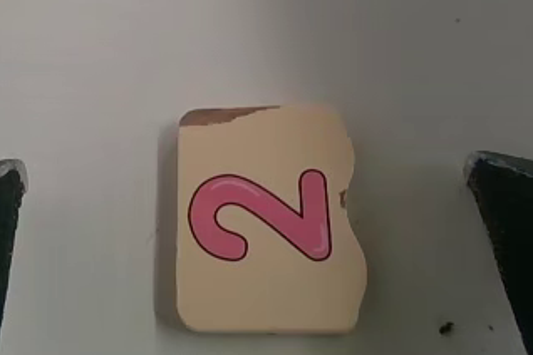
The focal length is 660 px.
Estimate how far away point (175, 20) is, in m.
0.131
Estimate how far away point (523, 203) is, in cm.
8.5
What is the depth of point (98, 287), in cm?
10.5
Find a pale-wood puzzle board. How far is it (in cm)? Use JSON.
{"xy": [270, 260], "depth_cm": 9.9}
